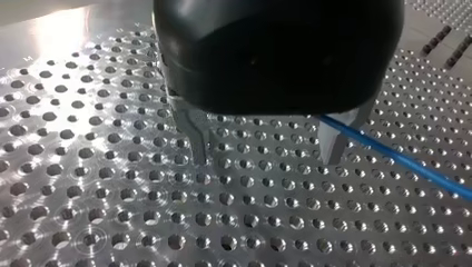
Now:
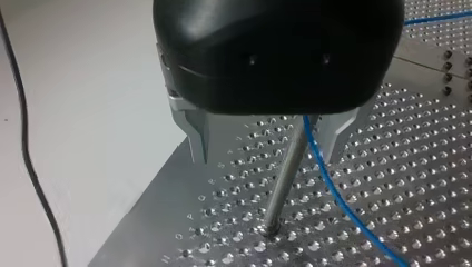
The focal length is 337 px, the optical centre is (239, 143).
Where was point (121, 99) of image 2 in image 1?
out of view
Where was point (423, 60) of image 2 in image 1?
[417, 26]
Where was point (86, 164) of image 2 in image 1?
out of view
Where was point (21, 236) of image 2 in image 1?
out of view
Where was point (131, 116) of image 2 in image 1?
out of view
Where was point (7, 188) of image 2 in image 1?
out of view
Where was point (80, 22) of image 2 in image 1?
out of view
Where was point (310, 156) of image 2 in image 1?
hidden
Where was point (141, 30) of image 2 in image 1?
out of view
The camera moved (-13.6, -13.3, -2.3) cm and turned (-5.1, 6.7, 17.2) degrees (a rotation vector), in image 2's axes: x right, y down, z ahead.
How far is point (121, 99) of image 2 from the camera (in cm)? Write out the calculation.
Same point in image 1: out of view, so can't triangulate
Estimated depth ≈ 37.1 cm
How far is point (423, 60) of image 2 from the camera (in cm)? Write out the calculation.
Same point in image 1: (417, 26)
Lens distortion: small
With the camera's turn undone = (417, 26) rotated by (5.1, -6.7, -17.2) degrees = (330, -44)
Parallax in y = -44 - 60 = -104 px
Pixels from centre = -44 - 143 = -187 px
Depth = (focal length × move down - pixels from centre × move ahead) / parallax = (337 × (-13.3) - (-187) × (-2.3)) / (-104) = (-4482.1 - 430.1) / (-104) = -4912.2 / (-104) = 47.2 cm
